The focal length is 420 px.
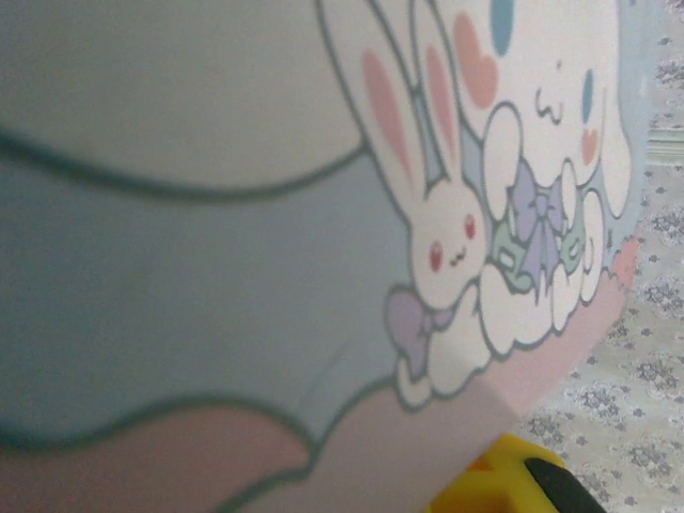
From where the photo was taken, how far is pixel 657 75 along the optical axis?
56.3 centimetres

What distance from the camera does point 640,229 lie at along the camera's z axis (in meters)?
0.658

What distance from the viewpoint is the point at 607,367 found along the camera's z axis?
0.613 m

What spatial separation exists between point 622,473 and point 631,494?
0.96 inches

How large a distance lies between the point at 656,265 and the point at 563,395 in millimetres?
246

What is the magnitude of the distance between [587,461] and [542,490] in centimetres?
66.5

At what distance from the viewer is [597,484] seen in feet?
1.872

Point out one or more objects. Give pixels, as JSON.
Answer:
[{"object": "cartoon tin", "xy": [214, 267]}]

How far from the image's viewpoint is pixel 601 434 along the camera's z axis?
0.589 metres

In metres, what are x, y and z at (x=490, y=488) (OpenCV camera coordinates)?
(0.019, 0.031, 0.055)

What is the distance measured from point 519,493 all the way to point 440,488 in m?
0.010

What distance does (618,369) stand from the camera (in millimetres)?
608

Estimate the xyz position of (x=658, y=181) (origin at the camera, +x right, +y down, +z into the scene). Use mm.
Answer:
(503, -123, 669)

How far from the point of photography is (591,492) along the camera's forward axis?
0.570 metres

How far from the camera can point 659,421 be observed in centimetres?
57.2
